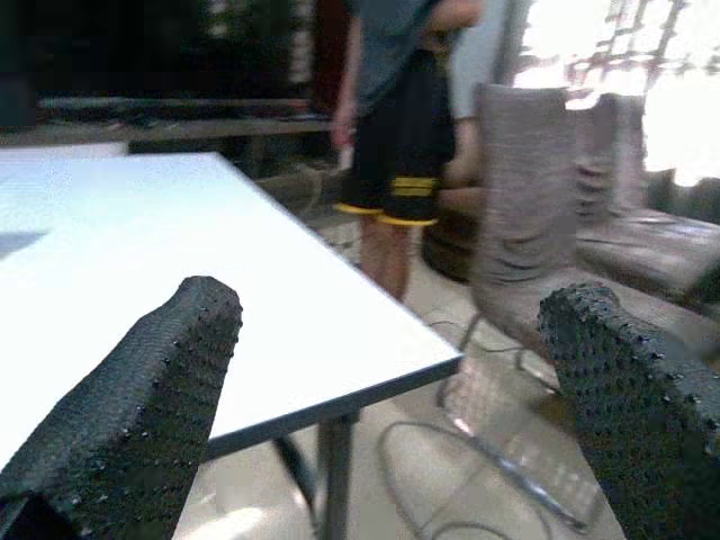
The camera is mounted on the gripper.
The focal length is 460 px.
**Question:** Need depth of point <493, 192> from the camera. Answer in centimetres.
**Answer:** I'd estimate 100.1 centimetres.

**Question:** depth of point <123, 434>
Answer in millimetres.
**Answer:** Maybe 55 millimetres.

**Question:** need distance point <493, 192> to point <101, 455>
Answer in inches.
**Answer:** They're about 40.1 inches apart.

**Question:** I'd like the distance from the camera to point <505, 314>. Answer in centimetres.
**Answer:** Roughly 97.4 centimetres.

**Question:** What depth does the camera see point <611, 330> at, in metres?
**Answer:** Estimated at 0.077 metres.

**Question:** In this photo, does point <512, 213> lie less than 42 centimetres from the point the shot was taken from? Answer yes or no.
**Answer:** No.

